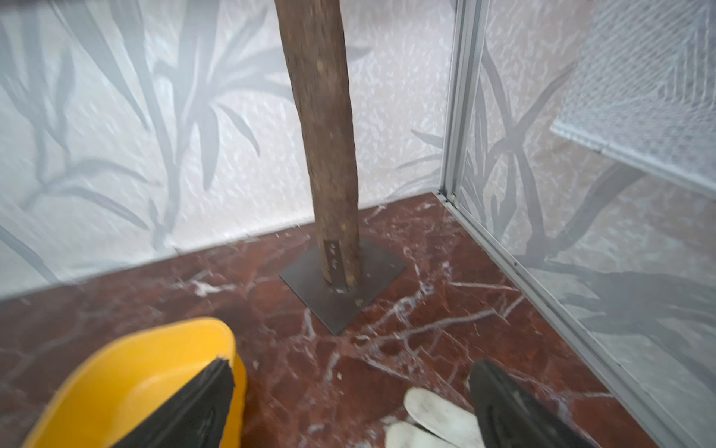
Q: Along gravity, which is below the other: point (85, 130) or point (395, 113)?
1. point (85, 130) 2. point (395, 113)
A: 2.
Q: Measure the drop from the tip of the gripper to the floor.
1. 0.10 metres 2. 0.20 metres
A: 2.
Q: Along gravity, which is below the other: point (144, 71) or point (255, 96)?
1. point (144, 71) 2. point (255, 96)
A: 2.
